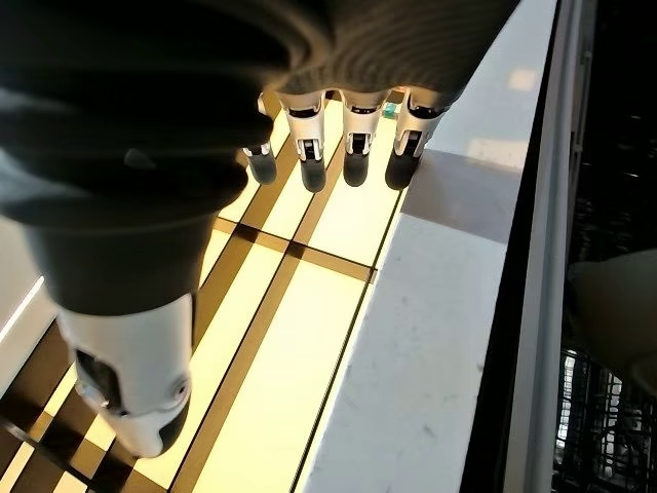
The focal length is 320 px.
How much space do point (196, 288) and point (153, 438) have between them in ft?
0.16

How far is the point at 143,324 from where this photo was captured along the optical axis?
0.234ft

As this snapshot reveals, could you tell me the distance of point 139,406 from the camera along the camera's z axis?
3.29 inches

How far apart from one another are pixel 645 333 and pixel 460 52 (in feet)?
0.62

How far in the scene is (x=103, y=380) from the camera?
77mm

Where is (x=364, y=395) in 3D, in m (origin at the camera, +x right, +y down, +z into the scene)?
(0.018, 0.045, 0.110)

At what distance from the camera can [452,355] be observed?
11.2 centimetres

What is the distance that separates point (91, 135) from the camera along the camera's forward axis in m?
0.05

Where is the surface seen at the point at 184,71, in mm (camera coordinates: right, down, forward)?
(-19, -28, 48)

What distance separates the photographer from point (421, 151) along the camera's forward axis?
0.13 m

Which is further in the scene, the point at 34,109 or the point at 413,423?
the point at 413,423

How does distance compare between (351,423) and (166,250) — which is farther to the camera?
(351,423)

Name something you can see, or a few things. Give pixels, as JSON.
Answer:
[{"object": "pale dish", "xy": [617, 308]}]

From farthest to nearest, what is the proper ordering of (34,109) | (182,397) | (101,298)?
(182,397) → (101,298) → (34,109)

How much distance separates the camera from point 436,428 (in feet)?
0.34

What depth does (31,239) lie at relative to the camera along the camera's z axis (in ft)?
0.18

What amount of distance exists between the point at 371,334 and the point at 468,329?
1.34 inches

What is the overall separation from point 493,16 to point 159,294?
0.284ft
